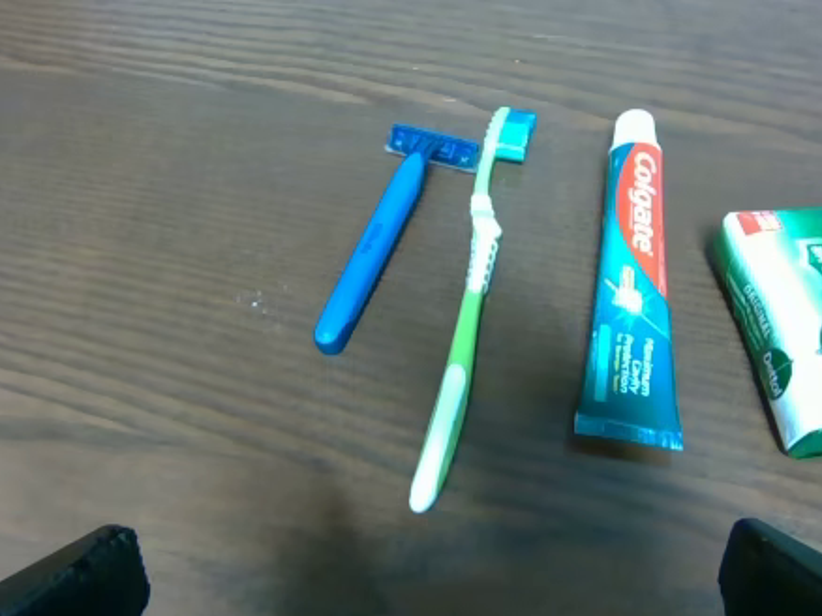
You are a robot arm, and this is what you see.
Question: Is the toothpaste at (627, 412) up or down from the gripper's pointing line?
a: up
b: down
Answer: b: down

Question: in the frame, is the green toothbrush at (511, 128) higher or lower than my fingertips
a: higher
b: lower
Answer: a: higher

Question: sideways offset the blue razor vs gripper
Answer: 0.5 centimeters right

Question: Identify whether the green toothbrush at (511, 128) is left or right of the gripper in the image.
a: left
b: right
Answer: b: right

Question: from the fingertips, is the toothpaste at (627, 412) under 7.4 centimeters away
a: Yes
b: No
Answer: b: No

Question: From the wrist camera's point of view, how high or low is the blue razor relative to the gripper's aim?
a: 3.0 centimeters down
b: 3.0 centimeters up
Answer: b: 3.0 centimeters up

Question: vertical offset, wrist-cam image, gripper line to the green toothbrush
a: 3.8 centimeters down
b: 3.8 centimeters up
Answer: b: 3.8 centimeters up

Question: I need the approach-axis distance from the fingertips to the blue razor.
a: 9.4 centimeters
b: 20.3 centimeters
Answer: b: 20.3 centimeters

